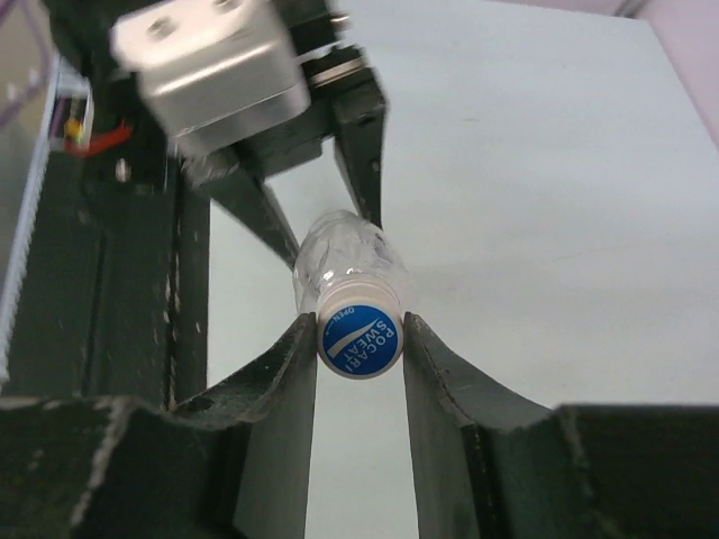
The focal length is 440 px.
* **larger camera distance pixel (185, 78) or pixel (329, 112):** pixel (329, 112)
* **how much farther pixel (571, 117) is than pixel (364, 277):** 17.1 inches
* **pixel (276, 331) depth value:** 15.7 inches
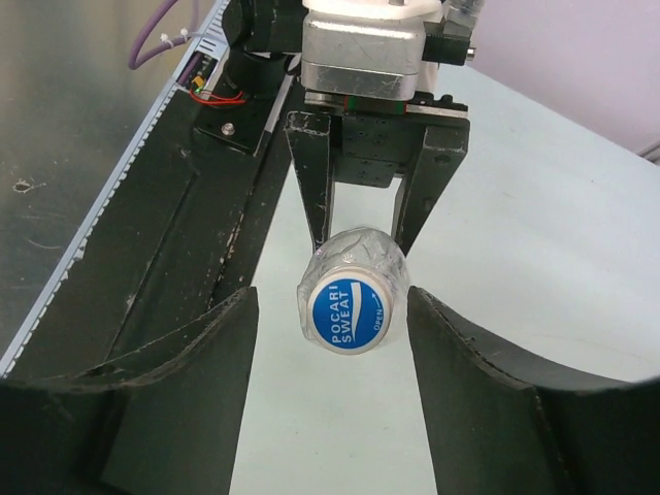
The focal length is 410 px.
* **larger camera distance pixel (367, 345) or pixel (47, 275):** pixel (47, 275)
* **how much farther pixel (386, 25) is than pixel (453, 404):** 1.8 inches
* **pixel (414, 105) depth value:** 7.8 inches
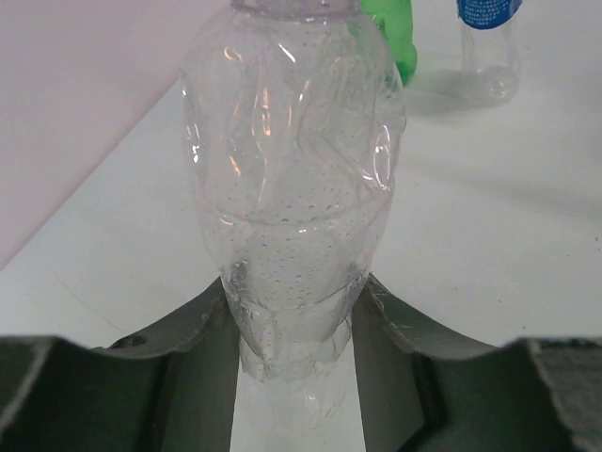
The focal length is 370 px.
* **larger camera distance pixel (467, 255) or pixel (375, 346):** pixel (467, 255)
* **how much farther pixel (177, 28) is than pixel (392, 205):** 10.5 inches
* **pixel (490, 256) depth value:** 12.2 inches
